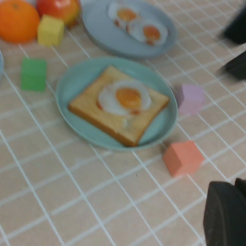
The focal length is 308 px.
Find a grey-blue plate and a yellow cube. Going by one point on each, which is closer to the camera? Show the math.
Grey-blue plate: pixel (100, 32), depth ≈ 58.7 cm
Yellow cube: pixel (50, 30), depth ≈ 51.0 cm
Compare the depths: 51.0 < 58.7
Closer: yellow cube
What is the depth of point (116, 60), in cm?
52.0
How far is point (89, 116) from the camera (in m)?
0.434
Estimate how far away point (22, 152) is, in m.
0.396
